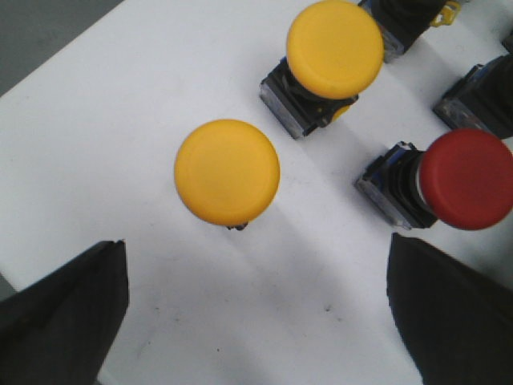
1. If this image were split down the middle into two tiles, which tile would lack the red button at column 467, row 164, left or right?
left
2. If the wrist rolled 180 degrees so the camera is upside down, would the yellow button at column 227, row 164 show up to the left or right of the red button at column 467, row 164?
right
